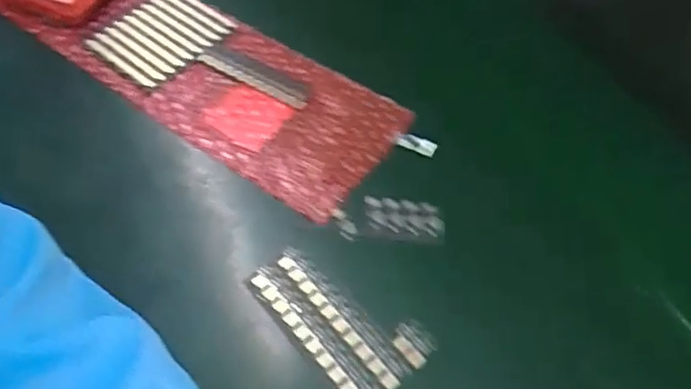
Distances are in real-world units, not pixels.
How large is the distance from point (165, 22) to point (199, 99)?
9.1 cm

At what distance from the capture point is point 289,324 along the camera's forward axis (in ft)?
1.12

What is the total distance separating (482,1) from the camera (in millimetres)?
922

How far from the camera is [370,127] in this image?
0.41 metres

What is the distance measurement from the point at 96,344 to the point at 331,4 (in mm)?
860

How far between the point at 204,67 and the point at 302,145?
109mm

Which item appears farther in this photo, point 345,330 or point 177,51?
point 177,51

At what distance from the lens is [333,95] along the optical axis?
1.405ft

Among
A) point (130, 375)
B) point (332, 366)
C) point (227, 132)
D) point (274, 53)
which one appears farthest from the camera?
point (274, 53)

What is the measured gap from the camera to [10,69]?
58.4cm

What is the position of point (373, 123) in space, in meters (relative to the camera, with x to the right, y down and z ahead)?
(0.019, -0.050, 0.415)

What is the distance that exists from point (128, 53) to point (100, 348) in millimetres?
265

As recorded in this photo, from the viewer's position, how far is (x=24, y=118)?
60.2 centimetres

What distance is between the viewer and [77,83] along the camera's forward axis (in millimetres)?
565

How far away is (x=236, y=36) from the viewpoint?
0.46 meters

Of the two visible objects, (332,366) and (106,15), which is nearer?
(332,366)

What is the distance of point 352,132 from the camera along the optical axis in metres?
0.41

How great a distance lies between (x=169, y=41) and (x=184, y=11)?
0.103 feet

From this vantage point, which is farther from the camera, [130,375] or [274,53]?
[274,53]

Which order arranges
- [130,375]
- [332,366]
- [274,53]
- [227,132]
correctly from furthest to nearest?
[274,53] > [227,132] > [332,366] > [130,375]

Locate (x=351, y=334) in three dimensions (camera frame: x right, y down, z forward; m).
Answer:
(0.002, 0.078, 0.337)

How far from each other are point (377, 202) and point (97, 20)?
0.28m

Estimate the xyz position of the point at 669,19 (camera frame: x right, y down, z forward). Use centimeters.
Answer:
(25.2, -13.8, 47.9)
